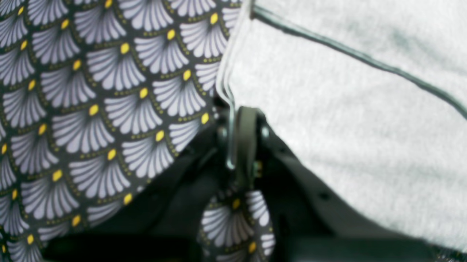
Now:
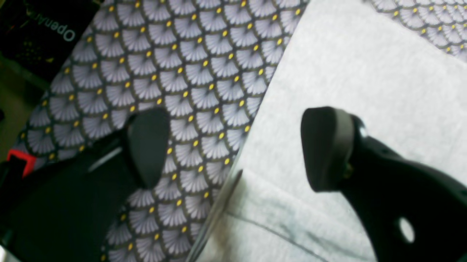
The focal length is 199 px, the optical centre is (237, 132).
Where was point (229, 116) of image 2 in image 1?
[70, 137]
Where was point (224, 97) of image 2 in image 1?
[57, 102]
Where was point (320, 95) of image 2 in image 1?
[238, 79]
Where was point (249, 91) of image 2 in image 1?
[104, 84]
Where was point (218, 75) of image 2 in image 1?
[43, 60]
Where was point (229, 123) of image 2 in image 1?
[71, 149]
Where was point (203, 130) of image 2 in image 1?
[23, 169]
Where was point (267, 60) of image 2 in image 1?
[136, 24]
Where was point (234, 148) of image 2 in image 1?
[88, 194]
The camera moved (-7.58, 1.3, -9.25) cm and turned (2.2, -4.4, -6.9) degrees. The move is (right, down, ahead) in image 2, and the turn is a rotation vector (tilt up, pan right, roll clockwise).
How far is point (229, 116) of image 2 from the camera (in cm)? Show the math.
Same point in image 1: (70, 137)
Lens distortion: small
Corrected for the turn = (70, 137) rotated by (-2.2, 4.4, 6.9) degrees = (95, 126)
Disparity in x = 95 - 229 = -134 px
Pixels from centre = 95 - 237 = -142 px
Depth = (focal length * move right - pixels from centre * move ahead) / disparity = (199 * (-7.58) - (-142) * (-9.25)) / (-134) = (-1508.42 - 1313.5) / (-134) = -2821.92 / (-134) = 21.1 cm
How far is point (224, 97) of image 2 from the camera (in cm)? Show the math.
Same point in image 1: (57, 102)
Lens distortion: small
Corrected for the turn = (57, 102) rotated by (-2.2, 4.4, 6.9) degrees = (88, 92)
Disparity in x = 88 - 224 = -136 px
Pixels from centre = 88 - 237 = -149 px
Depth = (focal length * move right - pixels from centre * move ahead) / disparity = (199 * (-7.58) - (-149) * (-9.25)) / (-136) = (-1508.42 - 1378.25) / (-136) = -2886.67 / (-136) = 21.2 cm
